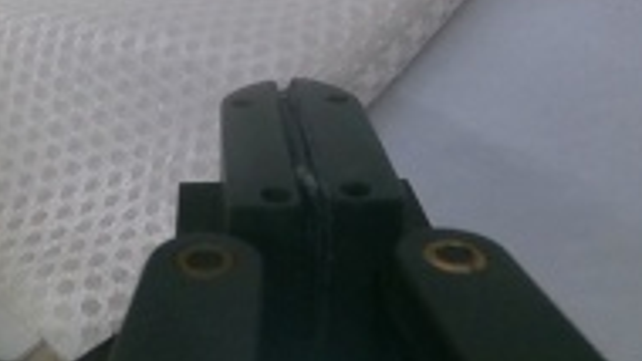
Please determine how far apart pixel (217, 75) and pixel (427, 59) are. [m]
0.042 m

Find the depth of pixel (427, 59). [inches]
5.8 in

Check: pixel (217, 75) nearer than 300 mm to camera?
yes

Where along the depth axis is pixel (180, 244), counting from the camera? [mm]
75 mm

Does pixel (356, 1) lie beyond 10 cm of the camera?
yes

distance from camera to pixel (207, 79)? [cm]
13.7 cm

